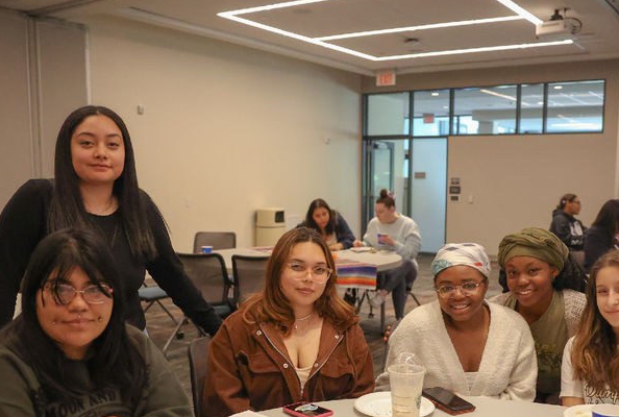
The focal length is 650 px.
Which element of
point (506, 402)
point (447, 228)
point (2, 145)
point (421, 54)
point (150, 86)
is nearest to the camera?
point (506, 402)

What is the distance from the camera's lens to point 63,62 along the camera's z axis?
7.49 meters

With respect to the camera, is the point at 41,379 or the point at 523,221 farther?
the point at 523,221

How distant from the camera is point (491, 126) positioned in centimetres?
1193

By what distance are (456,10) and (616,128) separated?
15.7 ft

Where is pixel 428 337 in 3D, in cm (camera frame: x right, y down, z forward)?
(43, 46, 230)

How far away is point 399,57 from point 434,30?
207cm

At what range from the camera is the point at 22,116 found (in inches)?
283

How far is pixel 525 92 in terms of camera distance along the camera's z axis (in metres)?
11.5

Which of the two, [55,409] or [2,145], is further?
[2,145]

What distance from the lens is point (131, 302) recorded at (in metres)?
2.27

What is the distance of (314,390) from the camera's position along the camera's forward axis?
2.25 metres

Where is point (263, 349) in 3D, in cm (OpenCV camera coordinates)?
(-16, 50, 225)

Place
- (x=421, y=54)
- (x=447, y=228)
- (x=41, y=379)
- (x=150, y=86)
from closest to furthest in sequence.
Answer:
1. (x=41, y=379)
2. (x=150, y=86)
3. (x=421, y=54)
4. (x=447, y=228)

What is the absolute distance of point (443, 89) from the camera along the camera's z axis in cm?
1217

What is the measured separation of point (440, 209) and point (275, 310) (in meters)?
10.7

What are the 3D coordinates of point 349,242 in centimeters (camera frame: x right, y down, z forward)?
(43, 37, 694)

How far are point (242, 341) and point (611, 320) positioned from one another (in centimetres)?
126

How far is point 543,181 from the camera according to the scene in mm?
11355

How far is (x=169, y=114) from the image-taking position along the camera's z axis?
29.2 ft

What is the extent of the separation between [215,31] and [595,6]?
15.4 feet

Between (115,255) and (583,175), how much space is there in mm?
10375

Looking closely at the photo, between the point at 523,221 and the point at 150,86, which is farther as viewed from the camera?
the point at 523,221
